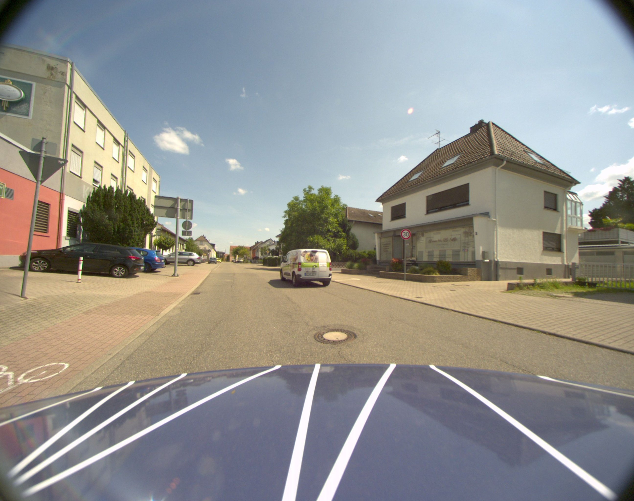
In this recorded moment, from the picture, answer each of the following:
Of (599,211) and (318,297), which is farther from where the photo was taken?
(599,211)

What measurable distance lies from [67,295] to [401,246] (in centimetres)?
2021

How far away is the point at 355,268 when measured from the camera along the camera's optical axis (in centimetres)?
1835

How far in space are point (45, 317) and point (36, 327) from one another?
64 cm

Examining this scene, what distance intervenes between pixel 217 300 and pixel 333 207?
64.6 feet

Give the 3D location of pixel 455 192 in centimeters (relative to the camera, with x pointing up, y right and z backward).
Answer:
(430, 972, -1583)

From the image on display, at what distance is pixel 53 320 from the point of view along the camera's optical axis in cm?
476

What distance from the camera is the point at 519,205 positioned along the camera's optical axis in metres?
14.5

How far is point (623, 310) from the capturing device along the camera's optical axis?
594cm

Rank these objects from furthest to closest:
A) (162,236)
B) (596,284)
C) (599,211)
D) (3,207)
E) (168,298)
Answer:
(599,211) > (162,236) > (596,284) > (3,207) > (168,298)

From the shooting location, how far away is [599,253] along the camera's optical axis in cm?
2444

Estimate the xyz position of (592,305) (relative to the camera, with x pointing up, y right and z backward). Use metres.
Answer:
(-1.52, 7.96, -6.46)

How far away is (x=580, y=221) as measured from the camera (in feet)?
58.2

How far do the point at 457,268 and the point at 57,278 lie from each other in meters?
20.6

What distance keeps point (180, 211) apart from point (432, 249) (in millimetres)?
17216

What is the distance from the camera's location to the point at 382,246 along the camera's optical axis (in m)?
21.7

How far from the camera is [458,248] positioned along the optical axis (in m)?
14.6

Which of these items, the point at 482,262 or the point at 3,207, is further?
the point at 482,262

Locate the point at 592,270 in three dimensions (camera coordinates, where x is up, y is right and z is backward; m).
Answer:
(-0.90, 14.23, -11.55)

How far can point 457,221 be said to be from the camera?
14.2m

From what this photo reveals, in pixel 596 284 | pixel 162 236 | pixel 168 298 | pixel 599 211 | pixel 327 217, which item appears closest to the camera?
pixel 168 298

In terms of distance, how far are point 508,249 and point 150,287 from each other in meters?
19.8
